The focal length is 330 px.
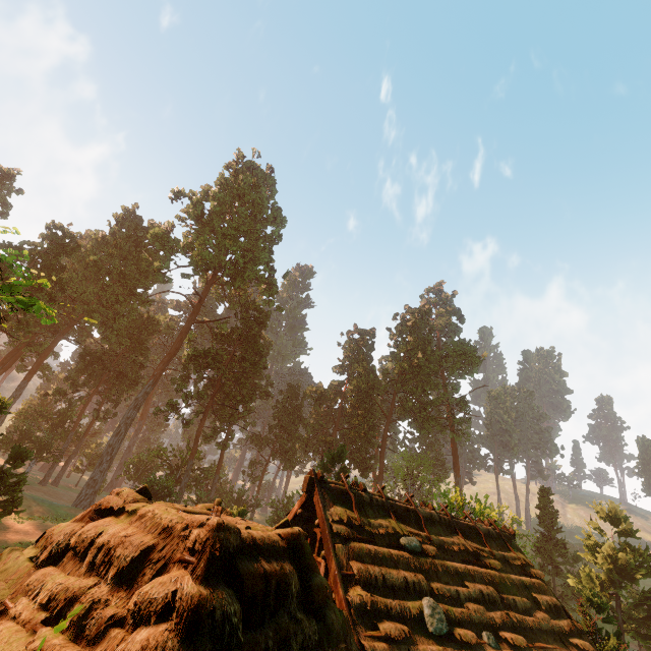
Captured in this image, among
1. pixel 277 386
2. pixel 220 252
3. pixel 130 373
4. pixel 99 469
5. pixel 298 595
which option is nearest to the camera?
pixel 298 595

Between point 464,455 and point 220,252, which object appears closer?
point 220,252

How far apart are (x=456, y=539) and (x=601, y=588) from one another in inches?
1090

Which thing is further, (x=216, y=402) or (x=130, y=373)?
(x=130, y=373)

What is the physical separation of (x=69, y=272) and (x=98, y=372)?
1373 cm

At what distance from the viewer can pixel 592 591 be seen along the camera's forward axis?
1842 cm

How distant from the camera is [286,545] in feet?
22.1

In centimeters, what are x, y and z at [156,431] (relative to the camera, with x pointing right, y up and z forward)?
(-3483, -2186, 6694)

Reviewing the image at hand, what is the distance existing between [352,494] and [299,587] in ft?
21.6

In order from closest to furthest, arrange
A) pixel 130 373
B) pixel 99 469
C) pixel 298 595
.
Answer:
pixel 298 595 → pixel 99 469 → pixel 130 373

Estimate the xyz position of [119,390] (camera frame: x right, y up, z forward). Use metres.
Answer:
(-27.73, -8.69, 43.81)

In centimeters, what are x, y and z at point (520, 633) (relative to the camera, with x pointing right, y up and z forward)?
(687, -1085, 1148)

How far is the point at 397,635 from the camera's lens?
855 cm

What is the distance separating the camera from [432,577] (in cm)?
1141

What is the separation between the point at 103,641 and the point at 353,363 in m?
54.5

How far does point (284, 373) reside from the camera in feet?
257

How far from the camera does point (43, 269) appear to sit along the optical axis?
34156 mm

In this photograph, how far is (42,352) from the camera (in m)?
43.2

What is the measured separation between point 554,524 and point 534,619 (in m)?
45.9

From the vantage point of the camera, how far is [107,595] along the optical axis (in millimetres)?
4734

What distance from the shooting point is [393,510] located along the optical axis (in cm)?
1348

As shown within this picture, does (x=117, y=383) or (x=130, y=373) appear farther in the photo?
(x=130, y=373)

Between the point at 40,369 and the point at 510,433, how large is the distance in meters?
90.3
